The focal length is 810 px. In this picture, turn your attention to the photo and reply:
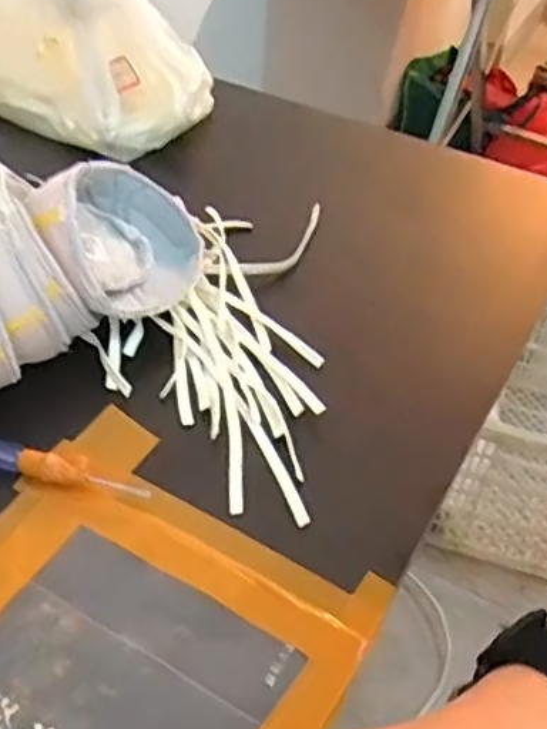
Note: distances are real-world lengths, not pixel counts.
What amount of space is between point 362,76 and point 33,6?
955mm

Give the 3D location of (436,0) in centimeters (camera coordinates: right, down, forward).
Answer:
(42.8, -95.4, 216.8)

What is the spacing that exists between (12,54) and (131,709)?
0.614m

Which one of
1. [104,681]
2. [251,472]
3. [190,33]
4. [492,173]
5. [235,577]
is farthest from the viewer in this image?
[190,33]

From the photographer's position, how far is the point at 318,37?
1535 mm

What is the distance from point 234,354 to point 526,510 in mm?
845

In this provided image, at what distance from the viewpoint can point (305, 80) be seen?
1.643 m

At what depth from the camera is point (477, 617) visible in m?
1.206

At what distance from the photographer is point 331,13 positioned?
57.94 inches

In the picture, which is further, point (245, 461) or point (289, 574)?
point (245, 461)

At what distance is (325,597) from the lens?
403mm

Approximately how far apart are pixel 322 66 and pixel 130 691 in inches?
56.51

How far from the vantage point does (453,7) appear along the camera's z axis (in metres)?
2.144

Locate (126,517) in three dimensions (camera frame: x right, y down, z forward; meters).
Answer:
(-0.080, 0.083, 0.432)

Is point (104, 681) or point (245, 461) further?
point (245, 461)

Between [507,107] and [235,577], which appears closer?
[235,577]

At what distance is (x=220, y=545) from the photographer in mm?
424

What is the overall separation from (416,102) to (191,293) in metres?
1.673

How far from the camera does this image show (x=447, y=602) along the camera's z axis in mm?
1223

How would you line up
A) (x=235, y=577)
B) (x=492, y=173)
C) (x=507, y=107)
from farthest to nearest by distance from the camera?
(x=507, y=107)
(x=492, y=173)
(x=235, y=577)

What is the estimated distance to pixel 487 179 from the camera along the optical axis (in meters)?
0.681

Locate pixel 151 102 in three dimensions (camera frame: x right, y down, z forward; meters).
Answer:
(-0.102, -0.219, 0.681)

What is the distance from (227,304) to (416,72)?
1732mm
